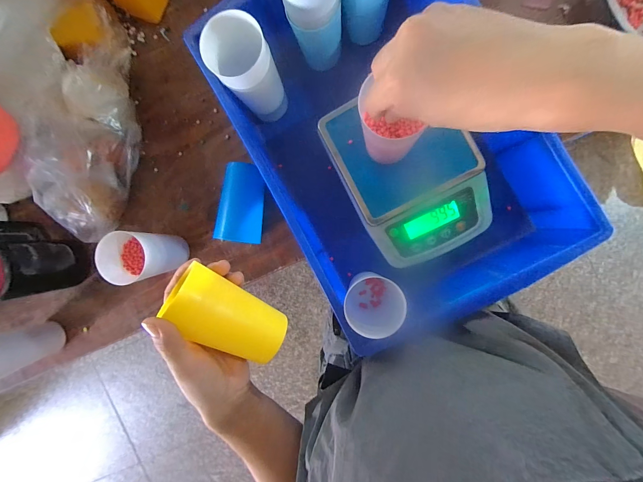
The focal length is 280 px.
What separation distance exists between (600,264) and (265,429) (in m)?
1.502

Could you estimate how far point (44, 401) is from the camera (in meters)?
1.900

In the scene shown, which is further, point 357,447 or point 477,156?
point 477,156

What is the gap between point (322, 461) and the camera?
22.0 cm

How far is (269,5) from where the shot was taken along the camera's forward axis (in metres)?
0.333

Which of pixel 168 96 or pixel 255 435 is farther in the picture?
pixel 168 96

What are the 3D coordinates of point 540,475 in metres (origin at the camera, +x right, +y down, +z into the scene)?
(0.113, 0.121, 0.147)

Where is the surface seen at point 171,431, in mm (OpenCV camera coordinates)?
(-882, 1123, 1672)

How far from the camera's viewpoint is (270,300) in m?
1.410

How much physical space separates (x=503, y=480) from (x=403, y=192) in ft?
0.869

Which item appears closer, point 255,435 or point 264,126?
point 255,435

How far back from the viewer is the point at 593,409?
0.539 ft

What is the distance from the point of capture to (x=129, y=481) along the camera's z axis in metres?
1.760

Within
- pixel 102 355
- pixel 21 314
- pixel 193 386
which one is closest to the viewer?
pixel 193 386

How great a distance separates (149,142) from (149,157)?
23mm

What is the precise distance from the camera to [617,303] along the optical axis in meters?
1.185

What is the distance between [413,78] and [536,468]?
0.735ft

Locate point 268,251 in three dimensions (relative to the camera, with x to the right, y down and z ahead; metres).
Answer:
(-0.079, 0.016, 0.423)

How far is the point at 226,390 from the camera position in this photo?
0.883 feet

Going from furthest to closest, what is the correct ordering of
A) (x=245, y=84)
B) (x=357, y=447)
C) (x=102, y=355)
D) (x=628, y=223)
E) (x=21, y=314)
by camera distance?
(x=102, y=355) > (x=628, y=223) > (x=21, y=314) > (x=245, y=84) > (x=357, y=447)

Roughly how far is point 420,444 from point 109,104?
52.2cm

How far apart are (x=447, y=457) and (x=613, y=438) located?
8.4 centimetres

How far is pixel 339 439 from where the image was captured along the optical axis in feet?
0.695
